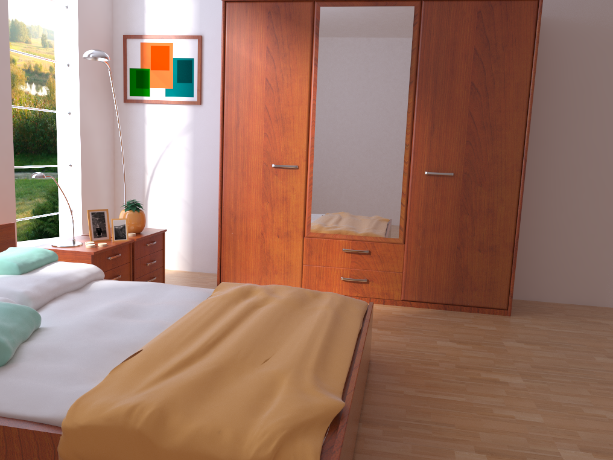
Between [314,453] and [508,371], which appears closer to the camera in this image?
[314,453]

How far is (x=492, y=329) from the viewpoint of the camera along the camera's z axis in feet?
10.6

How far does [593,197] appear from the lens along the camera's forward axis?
3.74 metres

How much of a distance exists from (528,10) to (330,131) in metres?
1.39

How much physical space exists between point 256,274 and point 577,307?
228 cm

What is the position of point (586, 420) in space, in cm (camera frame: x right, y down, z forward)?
(112, 76, 214)

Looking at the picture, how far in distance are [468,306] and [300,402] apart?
2.36 metres

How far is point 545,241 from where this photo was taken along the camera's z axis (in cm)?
384

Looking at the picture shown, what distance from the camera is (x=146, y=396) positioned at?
1.44 meters

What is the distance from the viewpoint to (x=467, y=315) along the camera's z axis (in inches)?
137

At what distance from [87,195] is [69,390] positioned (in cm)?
278

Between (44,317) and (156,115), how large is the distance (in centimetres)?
244

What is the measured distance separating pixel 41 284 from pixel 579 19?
3.65 m

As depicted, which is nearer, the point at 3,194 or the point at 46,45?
the point at 3,194

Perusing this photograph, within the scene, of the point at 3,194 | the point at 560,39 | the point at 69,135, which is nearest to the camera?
the point at 3,194

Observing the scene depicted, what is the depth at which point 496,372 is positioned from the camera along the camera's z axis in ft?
8.47

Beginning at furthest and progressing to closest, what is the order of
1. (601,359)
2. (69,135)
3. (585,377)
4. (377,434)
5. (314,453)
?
1. (69,135)
2. (601,359)
3. (585,377)
4. (377,434)
5. (314,453)

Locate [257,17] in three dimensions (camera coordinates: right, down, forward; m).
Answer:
(-0.32, -1.40, 3.53)

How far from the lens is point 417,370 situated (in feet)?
8.41

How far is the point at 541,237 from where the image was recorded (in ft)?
12.6

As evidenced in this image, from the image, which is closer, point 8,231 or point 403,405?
point 403,405

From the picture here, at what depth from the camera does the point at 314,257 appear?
146 inches

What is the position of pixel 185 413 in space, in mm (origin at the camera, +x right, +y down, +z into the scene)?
(-316, 480, 1398)
